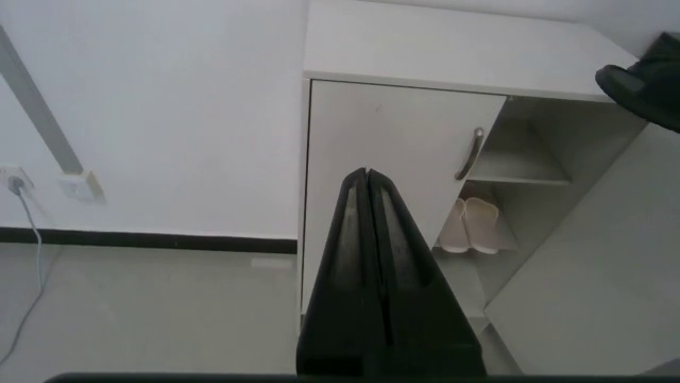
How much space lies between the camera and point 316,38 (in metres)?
0.425

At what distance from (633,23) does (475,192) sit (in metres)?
0.432

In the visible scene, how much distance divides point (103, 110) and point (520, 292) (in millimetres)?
970

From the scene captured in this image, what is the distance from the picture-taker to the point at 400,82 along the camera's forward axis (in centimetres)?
38.6

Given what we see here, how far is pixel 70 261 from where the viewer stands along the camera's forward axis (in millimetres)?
1001

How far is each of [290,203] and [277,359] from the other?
0.398 meters

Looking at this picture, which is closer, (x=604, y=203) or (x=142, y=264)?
(x=604, y=203)

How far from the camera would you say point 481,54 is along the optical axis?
0.452 metres

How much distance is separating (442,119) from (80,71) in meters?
0.680

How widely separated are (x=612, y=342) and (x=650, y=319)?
83 millimetres

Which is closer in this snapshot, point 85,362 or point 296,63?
point 296,63

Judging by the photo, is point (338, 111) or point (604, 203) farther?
point (604, 203)

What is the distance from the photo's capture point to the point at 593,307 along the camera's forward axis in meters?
0.614

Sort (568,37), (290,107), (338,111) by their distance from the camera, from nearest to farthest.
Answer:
(338,111)
(568,37)
(290,107)

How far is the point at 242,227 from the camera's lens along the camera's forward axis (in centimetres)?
99.8

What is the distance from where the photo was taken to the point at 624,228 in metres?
0.545

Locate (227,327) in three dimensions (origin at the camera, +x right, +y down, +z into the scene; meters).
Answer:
(-0.295, 0.354, 0.922)

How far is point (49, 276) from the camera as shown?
970 millimetres

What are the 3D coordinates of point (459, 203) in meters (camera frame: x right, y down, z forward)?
(0.279, 0.022, 0.805)

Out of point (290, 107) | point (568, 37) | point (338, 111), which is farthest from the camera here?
point (290, 107)

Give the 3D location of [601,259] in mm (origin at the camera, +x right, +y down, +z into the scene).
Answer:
(449, 111, 589)

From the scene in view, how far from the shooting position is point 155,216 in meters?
0.960

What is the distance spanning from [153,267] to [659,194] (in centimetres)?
114.3
